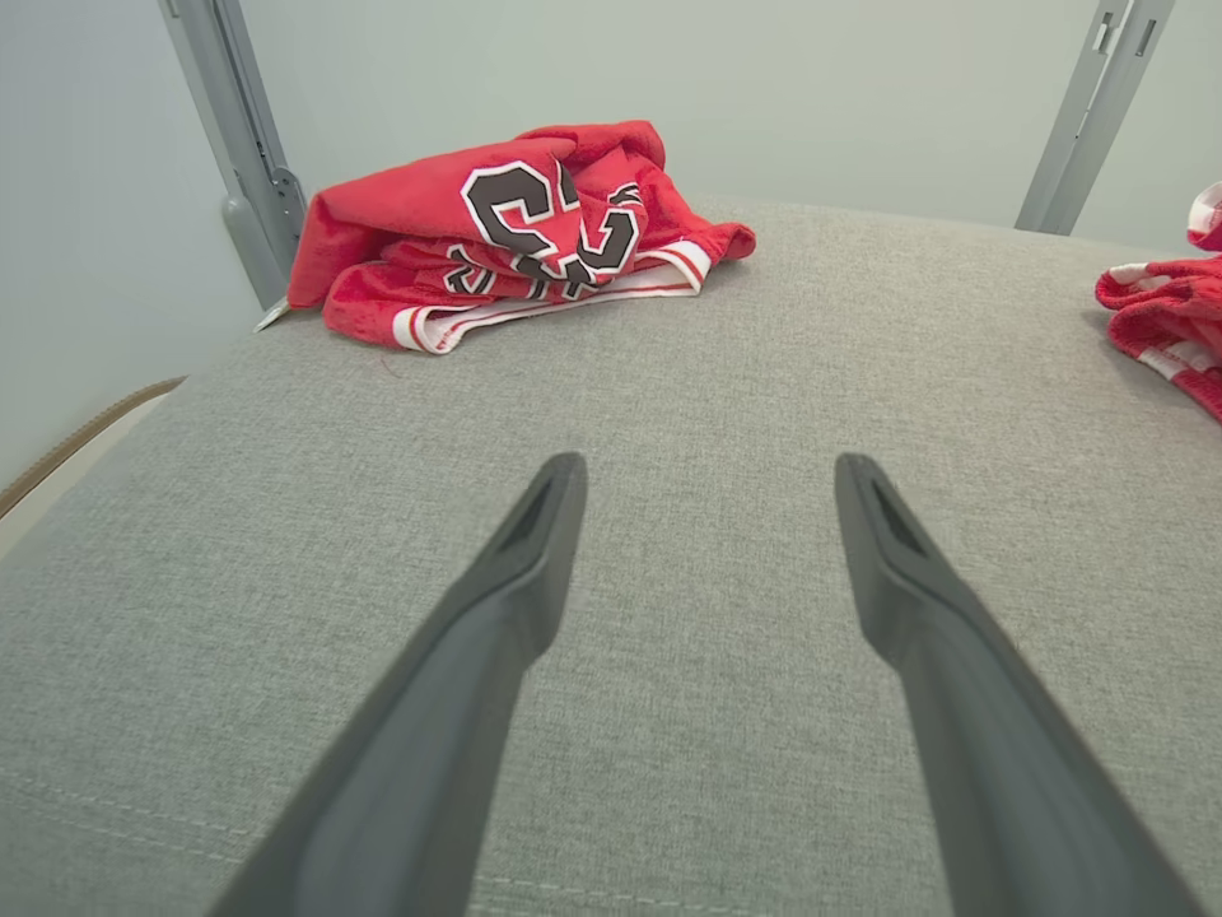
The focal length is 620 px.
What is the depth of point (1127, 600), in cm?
22.3
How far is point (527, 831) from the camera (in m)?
0.18
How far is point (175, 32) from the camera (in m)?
0.62
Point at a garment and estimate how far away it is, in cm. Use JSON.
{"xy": [523, 227], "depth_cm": 30.1}
